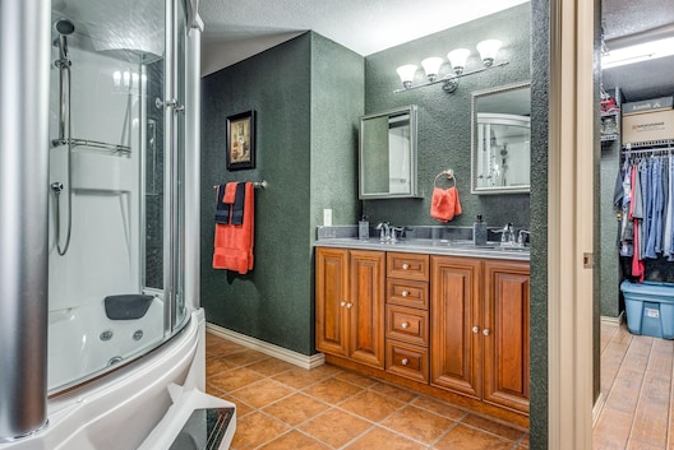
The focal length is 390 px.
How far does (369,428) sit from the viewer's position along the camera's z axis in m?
1.94

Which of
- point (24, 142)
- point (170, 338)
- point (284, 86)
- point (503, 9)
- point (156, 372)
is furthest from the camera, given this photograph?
point (284, 86)

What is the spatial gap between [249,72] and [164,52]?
147 cm

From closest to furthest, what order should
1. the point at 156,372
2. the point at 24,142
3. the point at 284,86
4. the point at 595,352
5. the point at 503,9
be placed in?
the point at 24,142, the point at 156,372, the point at 595,352, the point at 503,9, the point at 284,86

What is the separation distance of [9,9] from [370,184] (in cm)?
237

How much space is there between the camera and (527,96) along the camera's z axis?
2294mm

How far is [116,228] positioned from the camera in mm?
2172

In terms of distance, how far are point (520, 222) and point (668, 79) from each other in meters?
2.55

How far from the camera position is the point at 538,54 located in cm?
148

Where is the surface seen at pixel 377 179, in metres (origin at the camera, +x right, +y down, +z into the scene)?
(0.32, -0.35, 3.02)

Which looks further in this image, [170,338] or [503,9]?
[503,9]

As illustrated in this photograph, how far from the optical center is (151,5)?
1908 mm

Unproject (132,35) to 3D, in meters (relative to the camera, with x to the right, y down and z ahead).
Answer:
(-1.05, -0.98, 2.08)

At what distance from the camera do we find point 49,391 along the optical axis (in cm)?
103

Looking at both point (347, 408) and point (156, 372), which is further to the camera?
point (347, 408)

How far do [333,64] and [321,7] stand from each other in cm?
51

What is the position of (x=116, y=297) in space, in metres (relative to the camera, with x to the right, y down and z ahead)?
(-1.11, 0.37, 2.07)

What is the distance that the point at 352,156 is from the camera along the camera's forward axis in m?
3.13

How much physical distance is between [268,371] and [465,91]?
233 cm

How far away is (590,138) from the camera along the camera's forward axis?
1.29 metres

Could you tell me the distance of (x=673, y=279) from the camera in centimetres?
368

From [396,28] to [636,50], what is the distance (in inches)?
70.5

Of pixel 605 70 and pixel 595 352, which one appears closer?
pixel 595 352
